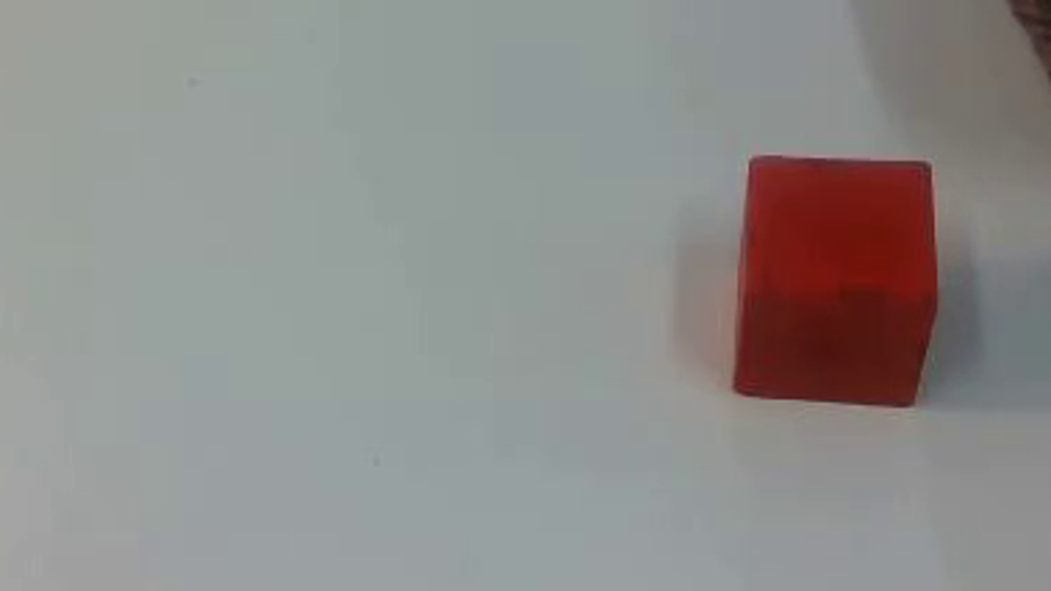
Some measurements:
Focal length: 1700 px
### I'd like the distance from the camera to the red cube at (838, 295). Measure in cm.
44.1

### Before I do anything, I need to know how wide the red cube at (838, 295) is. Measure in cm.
4.8

